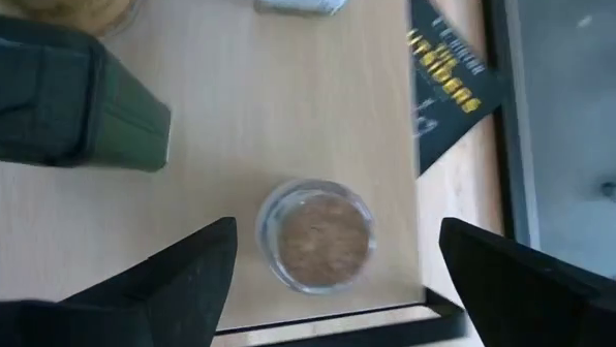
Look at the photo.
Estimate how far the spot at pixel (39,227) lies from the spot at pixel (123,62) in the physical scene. My estimate is 8.0 centimeters.
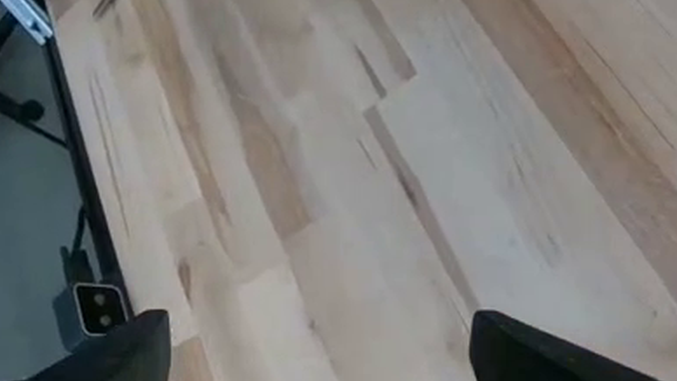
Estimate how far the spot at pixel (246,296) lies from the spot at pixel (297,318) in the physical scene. My estimate is 4.3 centimeters.
